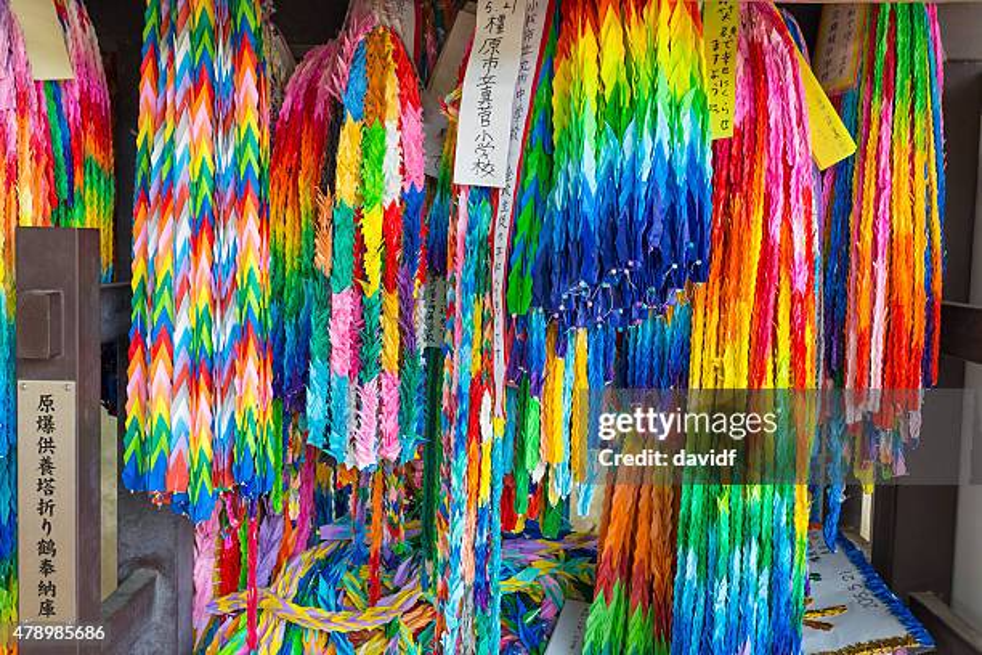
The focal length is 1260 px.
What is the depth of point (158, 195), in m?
1.64
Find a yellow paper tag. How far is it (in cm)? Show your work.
Pixel: (823, 122)
Endpoints: (799, 53), (836, 162)
Span in pixels = √((836 - 799)² + (162 - 53)²) = 115 px
Actual span ≈ 16.0 cm
Distance = focal length · actual span / span in pixels = 1260 · 16.0 / 115 = 175.3 cm
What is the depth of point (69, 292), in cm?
147.2
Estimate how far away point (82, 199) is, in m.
1.75
